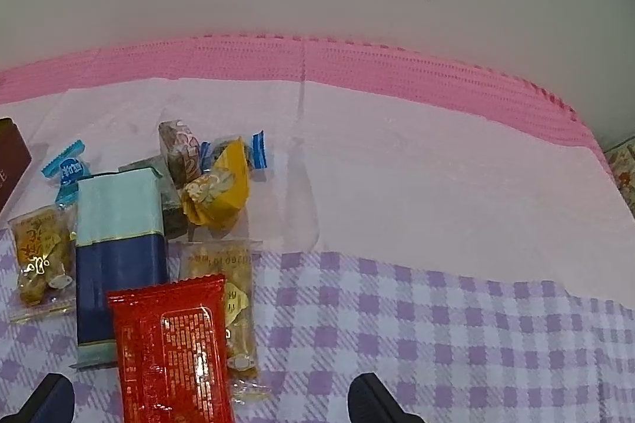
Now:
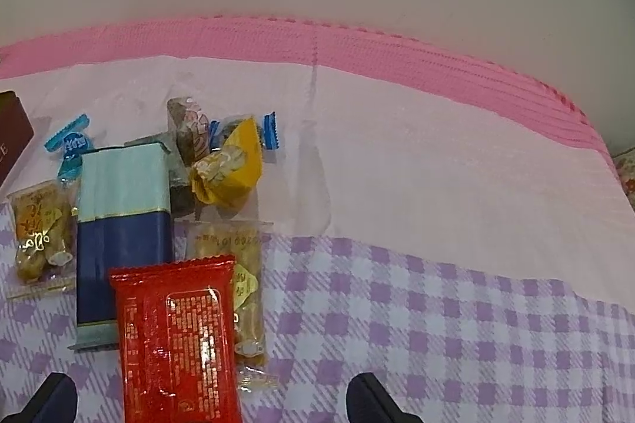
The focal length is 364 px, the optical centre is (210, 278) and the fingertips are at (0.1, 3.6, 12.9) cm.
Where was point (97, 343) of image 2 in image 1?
[98, 361]
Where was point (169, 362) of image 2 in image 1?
[165, 377]
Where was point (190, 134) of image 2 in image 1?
[181, 157]
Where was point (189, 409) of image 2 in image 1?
[185, 422]
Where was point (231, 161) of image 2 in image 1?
[220, 183]
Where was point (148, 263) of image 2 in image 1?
[143, 284]
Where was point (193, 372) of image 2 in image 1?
[188, 387]
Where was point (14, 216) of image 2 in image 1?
[15, 241]
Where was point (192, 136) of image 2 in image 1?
[182, 159]
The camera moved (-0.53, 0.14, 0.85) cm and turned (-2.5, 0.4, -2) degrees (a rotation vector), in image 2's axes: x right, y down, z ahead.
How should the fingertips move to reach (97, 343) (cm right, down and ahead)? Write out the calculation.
In image 1: (98, 361)
Lens distortion: small
With the camera's turn undone = (98, 361) rotated by (2.5, -0.4, 2) degrees = (94, 341)
Parallax in x = 94 - 97 = -3 px, too small to triangulate
Depth by eye ≈ 16.8 cm
Right of the camera ≈ -5.5 cm
Down from the camera ≈ 3.1 cm
Offset = (right, down, depth) - fingertips = (-5.5, 3.1, 16.8) - (0.1, 3.6, 12.9) = (-5.6, -0.5, 3.9) cm
Would the fingertips close on that exact spot? no
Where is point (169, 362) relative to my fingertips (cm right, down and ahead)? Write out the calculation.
In image 1: (165, 377)
Lens distortion: small
With the camera's turn undone = (165, 377) rotated by (2.5, -0.4, 2) degrees = (160, 359)
Parallax in x = 160 - 169 = -9 px, too small to triangulate
Depth by eye ≈ 14.1 cm
Right of the camera = (x - centre x) × depth / focal length = (169 - 210) × 14.1 / 364 = -1.6 cm
Down from the camera = (y - centre y) × depth / focal length = (362 - 278) × 14.1 / 364 = 3.3 cm
Offset = (right, down, depth) - fingertips = (-1.6, 3.3, 14.1) - (0.1, 3.6, 12.9) = (-1.7, -0.3, 1.2) cm
Would the fingertips close on that exact spot? maybe
